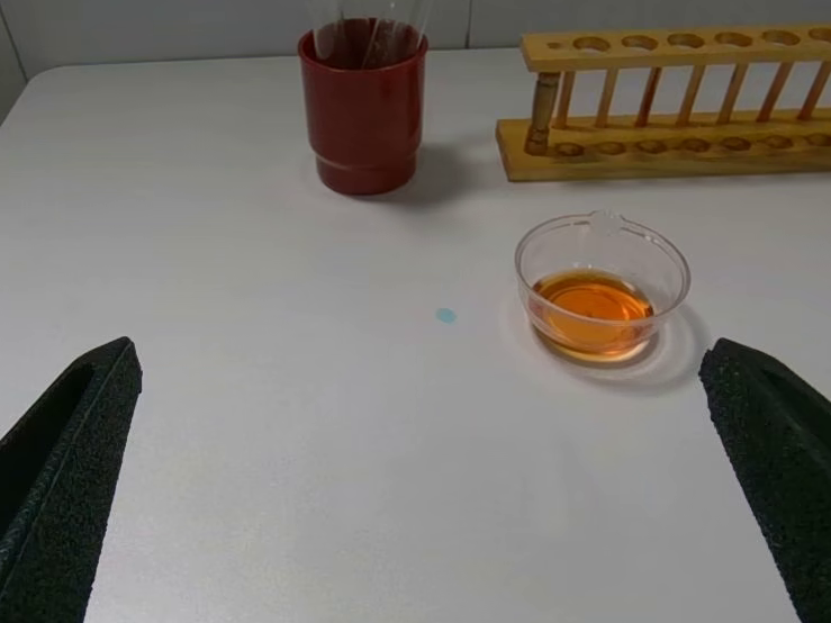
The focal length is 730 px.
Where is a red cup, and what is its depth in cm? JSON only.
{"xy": [361, 100], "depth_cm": 44.0}
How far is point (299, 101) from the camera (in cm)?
58.6
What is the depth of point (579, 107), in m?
0.570
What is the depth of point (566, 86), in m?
0.484
